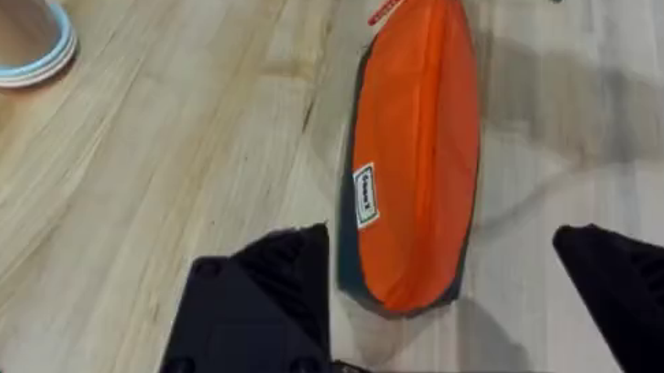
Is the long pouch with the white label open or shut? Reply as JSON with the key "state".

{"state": "shut"}

Depth of the point at 253,224 from the viewer?

The point at 253,224 lies at roughly 330 mm from the camera.

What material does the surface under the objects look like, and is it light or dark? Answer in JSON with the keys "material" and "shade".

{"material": "wood", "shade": "light"}

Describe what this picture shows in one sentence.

An orange pouch with a dark underside and a small white label lies on a pale wooden surface between two black gripper fingers, with part of a round, pale-rimmed object in the top left corner.

How far is the bag near 417,155 to the point at 260,230?

Taking depth into account, the bag near 417,155 and the point at 260,230 are 126 mm apart.

nearer the camera? the point at 176,73 or the bag near 417,155

Between the point at 176,73 and the bag near 417,155, the one more in the foreground is the bag near 417,155.

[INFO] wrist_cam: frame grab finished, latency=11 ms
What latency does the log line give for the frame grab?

The log gives a latency of 11 ms.

